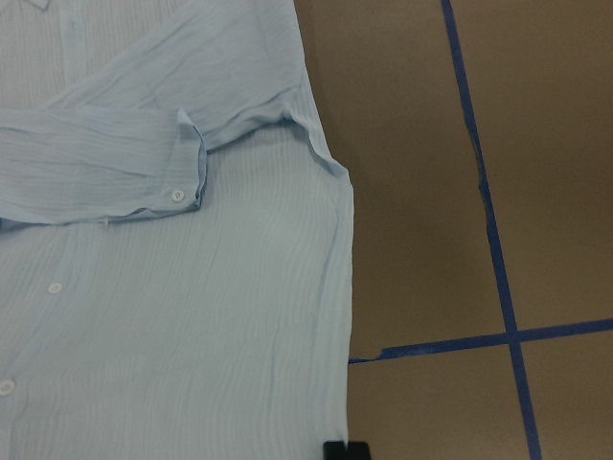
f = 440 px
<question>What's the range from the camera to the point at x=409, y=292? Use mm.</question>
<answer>Roughly 408 millimetres</answer>
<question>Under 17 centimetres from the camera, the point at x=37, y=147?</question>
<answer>No</answer>
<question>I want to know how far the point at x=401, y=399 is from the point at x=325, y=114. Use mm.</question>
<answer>Roughly 278 millimetres</answer>
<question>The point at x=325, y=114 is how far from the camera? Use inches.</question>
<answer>Roughly 17 inches</answer>
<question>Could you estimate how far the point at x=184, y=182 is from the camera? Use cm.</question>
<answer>Roughly 40 centimetres</answer>
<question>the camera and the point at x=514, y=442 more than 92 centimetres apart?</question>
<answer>No</answer>
